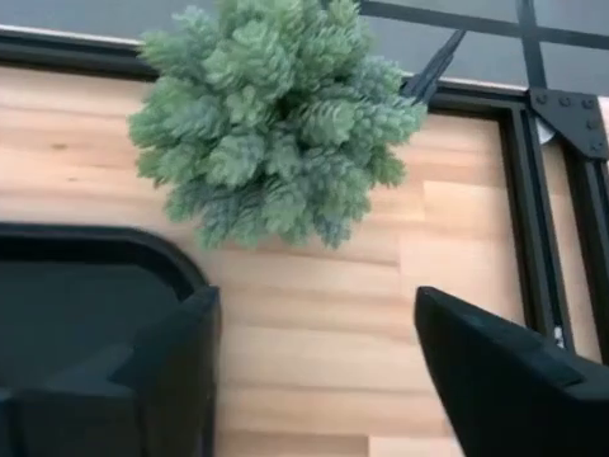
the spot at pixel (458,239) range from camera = 335 mm
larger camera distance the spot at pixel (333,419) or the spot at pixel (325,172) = The spot at pixel (333,419)
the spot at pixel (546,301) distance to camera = 312 mm
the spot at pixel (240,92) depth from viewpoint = 192 mm
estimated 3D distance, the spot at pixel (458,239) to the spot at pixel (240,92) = 221 mm
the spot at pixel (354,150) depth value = 207 mm
